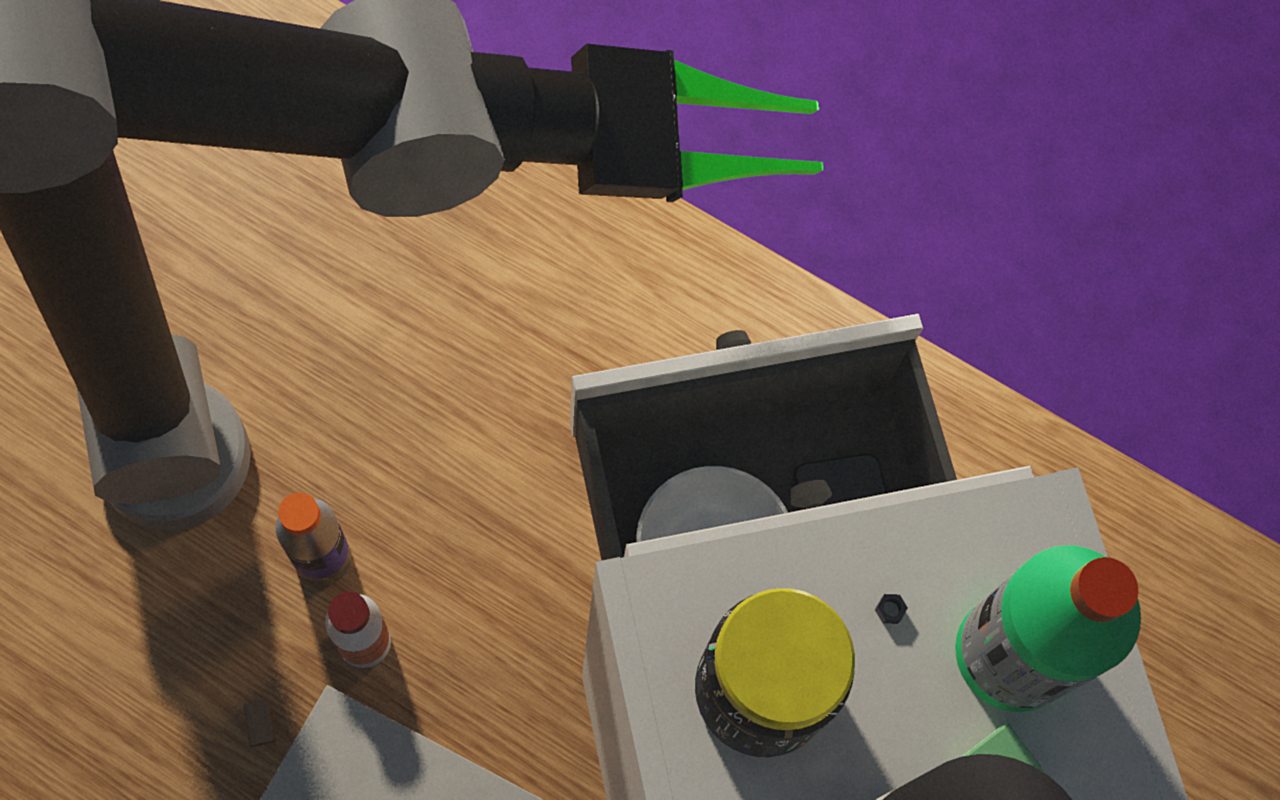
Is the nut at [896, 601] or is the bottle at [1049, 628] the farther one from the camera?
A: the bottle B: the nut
B
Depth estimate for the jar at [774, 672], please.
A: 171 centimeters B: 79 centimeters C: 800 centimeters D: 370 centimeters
B
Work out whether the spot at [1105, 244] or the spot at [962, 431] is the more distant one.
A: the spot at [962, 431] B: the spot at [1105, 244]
B
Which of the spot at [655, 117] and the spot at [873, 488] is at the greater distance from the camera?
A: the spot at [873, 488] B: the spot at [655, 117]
A
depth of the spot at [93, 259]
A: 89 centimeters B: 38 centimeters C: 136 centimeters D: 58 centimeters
A
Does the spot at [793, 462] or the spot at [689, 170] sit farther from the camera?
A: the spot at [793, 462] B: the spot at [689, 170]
A
